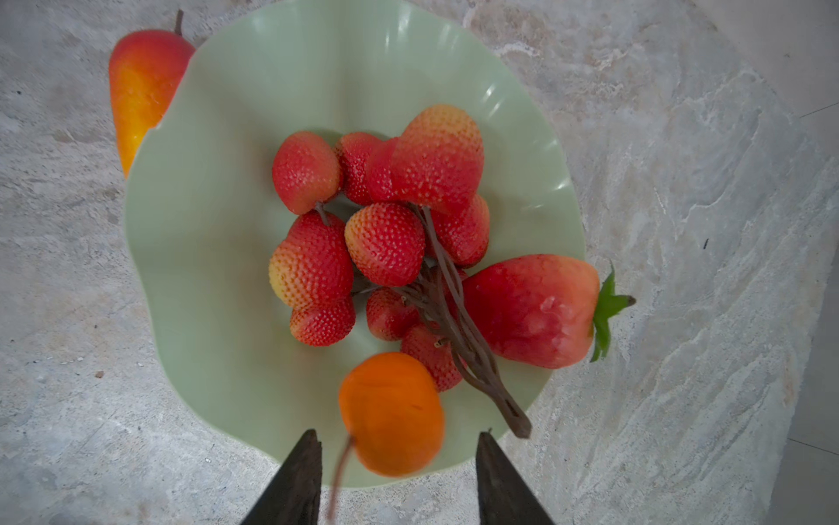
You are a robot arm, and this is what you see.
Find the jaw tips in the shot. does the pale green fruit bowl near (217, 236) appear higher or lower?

In the shot, the pale green fruit bowl near (217, 236) appears higher than the jaw tips.

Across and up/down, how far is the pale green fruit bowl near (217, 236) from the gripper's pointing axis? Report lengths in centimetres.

In the end effector's frame, pointing the fingers straight at the pale green fruit bowl near (217, 236) calls for a shift of 9.7 cm left and 3.7 cm up.

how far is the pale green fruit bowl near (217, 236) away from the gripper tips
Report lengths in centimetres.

The distance separating the pale green fruit bowl near (217, 236) from the fingertips is 12.8 cm.

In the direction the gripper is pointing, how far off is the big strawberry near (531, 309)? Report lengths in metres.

Along where the gripper points, the separation between its tips and the big strawberry near (531, 309) is 0.070 m.

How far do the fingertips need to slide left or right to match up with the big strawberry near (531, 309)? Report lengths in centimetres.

Compared with the fingertips, the big strawberry near (531, 309) sits off to the side by 6.3 cm right.

